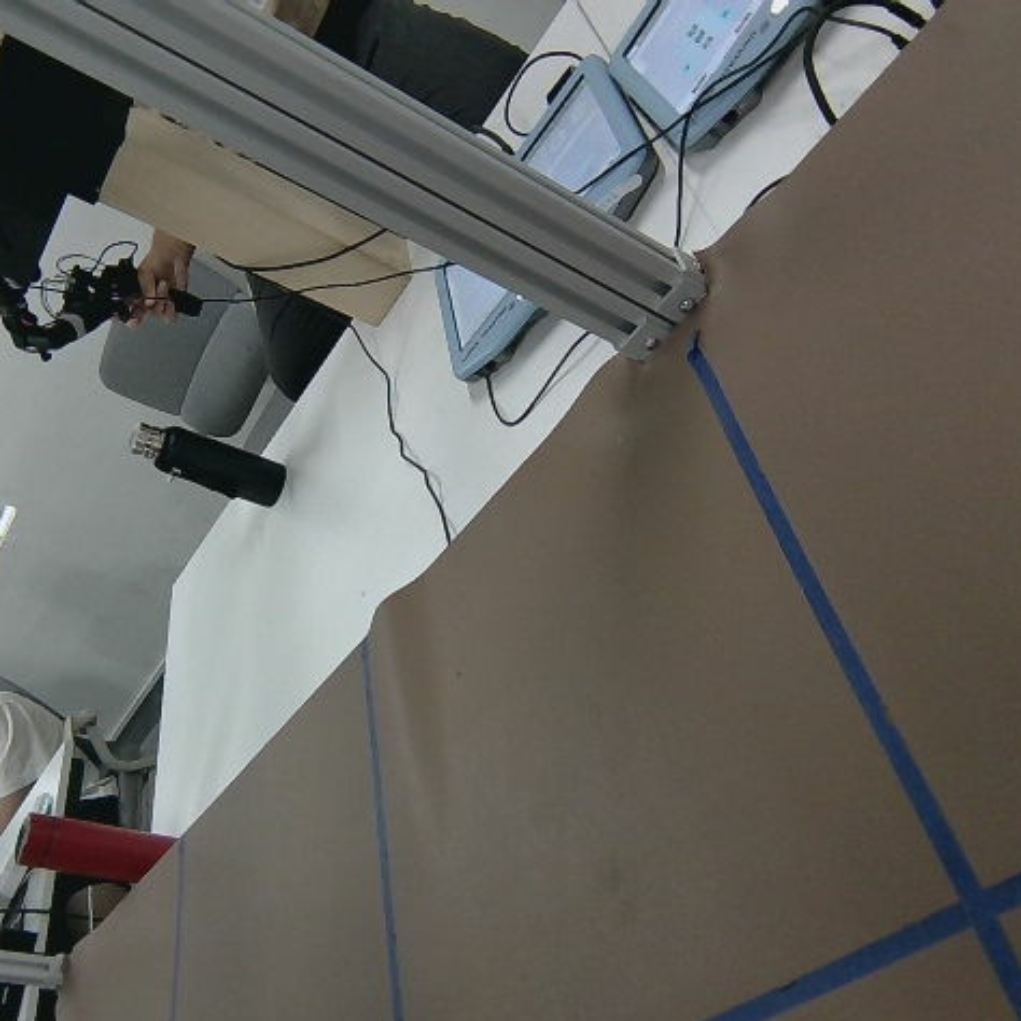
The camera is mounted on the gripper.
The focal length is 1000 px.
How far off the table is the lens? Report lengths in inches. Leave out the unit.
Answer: 15.5
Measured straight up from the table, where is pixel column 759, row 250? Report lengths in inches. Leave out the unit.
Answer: 0.0
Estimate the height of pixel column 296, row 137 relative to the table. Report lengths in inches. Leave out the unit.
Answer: 10.7
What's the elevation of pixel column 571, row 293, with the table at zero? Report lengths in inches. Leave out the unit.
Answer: 3.2
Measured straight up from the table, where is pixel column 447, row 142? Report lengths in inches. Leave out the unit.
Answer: 7.8
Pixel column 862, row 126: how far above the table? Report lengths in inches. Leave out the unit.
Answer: 0.0
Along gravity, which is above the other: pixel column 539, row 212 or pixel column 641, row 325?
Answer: pixel column 539, row 212
